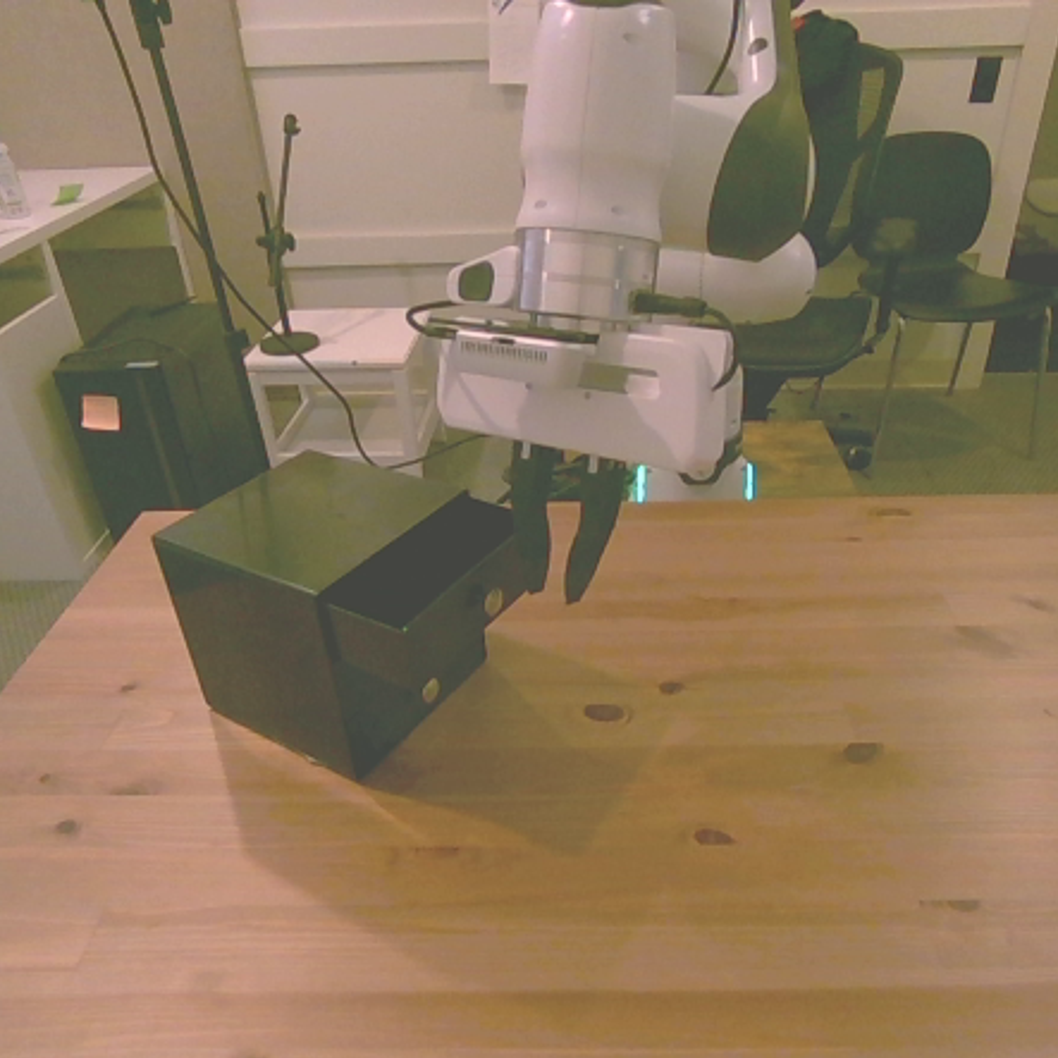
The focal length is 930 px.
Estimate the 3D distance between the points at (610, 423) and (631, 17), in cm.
21.3
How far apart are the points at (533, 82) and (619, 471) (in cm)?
22.2
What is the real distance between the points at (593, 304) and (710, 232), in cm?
12.1
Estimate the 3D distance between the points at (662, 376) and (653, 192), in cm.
10.5
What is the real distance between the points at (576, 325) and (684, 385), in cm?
7.6
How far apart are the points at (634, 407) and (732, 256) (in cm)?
14.9
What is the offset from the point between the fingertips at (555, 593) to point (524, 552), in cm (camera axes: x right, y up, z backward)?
-2.0, 2.7, 0.4
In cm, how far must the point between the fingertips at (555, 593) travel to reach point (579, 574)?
3.4
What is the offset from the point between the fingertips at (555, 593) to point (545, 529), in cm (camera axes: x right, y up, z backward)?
-0.6, 4.3, -0.3
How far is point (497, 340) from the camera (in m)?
0.583
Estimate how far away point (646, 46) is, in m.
0.497
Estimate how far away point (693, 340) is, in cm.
51.5
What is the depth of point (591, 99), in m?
0.497
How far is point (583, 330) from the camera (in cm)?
54.2
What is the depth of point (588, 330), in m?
0.542
